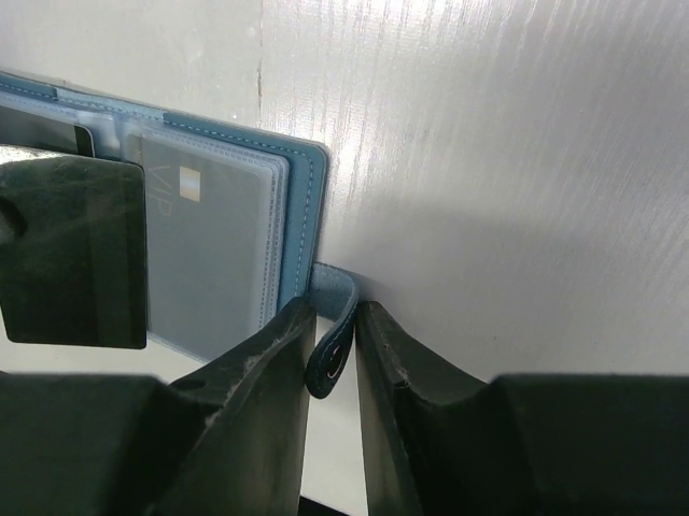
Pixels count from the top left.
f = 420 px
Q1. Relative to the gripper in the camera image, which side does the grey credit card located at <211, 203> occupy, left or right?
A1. left

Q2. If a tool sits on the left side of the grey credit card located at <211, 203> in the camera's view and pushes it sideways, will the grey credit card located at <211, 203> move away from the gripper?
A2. no

